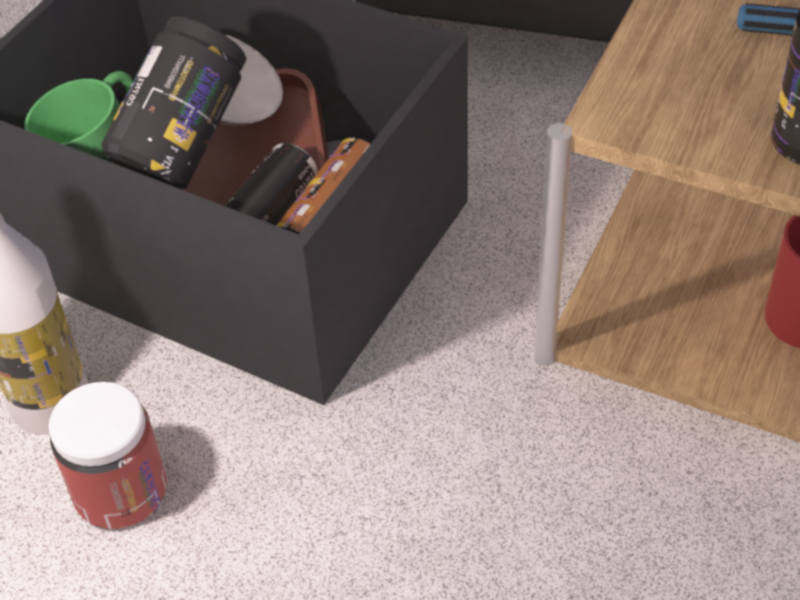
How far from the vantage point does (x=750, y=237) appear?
1420mm

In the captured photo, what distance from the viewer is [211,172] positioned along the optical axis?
4.635ft

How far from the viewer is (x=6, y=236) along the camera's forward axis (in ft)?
3.801

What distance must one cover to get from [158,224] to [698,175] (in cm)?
46.9

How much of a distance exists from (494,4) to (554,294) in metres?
0.478

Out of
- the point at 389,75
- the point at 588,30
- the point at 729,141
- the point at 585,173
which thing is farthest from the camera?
the point at 588,30

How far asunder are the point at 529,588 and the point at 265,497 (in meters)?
0.249

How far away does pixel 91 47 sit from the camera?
1.466 metres

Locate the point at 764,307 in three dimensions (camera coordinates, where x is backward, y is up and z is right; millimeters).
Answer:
(-1360, -7, 351)

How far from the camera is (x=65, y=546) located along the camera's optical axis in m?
1.237

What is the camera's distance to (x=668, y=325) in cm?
135.0

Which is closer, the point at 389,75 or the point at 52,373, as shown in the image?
the point at 52,373

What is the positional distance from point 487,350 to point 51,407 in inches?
16.22

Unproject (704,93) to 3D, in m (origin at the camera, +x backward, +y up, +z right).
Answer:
(-1.153, 0.169, 0.249)

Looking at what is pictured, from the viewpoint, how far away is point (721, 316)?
1.355 m

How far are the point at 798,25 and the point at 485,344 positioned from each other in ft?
1.539

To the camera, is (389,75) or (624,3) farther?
(624,3)

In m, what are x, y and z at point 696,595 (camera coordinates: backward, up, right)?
(-1.183, -0.248, 0.249)

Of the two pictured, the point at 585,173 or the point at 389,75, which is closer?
the point at 389,75

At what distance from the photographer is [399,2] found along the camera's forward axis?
1.666 m

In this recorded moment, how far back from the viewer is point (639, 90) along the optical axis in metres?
1.158

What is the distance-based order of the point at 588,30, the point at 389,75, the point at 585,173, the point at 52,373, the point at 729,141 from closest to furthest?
the point at 729,141, the point at 52,373, the point at 389,75, the point at 585,173, the point at 588,30

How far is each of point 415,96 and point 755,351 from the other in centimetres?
39.9
